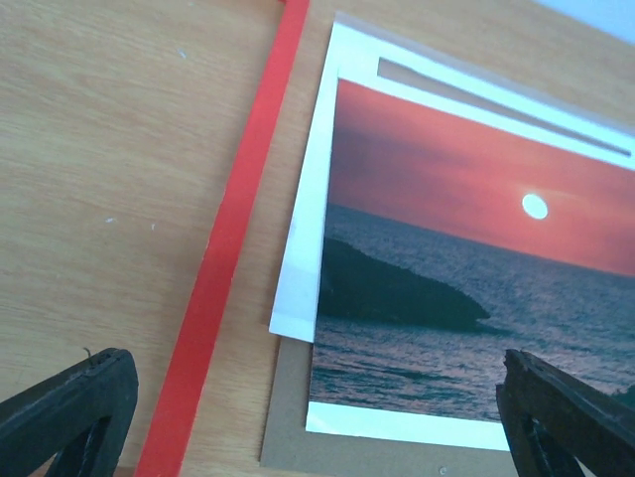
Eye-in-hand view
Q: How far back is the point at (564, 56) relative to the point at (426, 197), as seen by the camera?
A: 157 mm
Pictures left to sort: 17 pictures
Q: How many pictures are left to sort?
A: There are 17 pictures left to sort.
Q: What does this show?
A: A gripper's view of a sunset seascape print lying on a wooden surface beside a red strip.
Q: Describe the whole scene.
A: A printed sunset picture with white edges lies on a light wooden surface, with a white cut-out sheet and a grey-brown board showing beneath it. A red strip runs along the surface to the left of the picture. Two dark gripper fingers reach in from the bottom corners.
